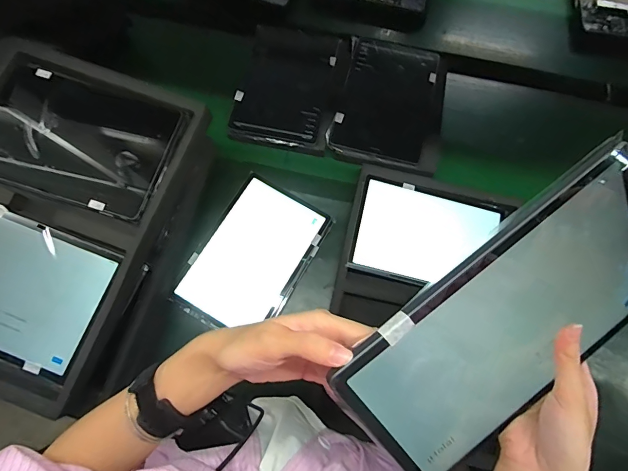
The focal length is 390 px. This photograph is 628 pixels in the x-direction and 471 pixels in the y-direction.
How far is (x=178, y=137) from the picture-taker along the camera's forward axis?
21.12 inches

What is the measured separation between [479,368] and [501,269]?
15.2 centimetres

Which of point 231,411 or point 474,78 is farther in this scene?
point 474,78

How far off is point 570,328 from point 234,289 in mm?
480

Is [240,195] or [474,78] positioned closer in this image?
[240,195]

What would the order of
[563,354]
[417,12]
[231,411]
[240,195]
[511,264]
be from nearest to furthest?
[563,354] < [231,411] < [511,264] < [240,195] < [417,12]

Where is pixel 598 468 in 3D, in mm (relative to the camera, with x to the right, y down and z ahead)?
(473, 388, 640)

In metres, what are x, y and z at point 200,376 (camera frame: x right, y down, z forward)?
(-0.088, 0.109, 0.297)

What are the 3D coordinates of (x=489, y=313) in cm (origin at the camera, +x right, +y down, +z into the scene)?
(26.3, 11.7, 57.8)

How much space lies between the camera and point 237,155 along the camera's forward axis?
689 mm

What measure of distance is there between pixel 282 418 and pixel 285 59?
0.66 metres

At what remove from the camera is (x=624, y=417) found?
635 millimetres

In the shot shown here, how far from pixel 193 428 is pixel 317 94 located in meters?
0.62

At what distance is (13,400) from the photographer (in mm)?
460

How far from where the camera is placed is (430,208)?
642 mm

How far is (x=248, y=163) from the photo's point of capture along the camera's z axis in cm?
68.9

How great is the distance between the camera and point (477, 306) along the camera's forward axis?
1.959 ft

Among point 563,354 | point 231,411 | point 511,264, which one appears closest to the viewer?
point 563,354

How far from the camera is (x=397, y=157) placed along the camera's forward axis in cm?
70.7

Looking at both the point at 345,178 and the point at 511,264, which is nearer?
the point at 511,264

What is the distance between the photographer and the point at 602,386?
25.97 inches

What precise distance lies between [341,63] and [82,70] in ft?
1.49

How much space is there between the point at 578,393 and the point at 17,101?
34.31 inches
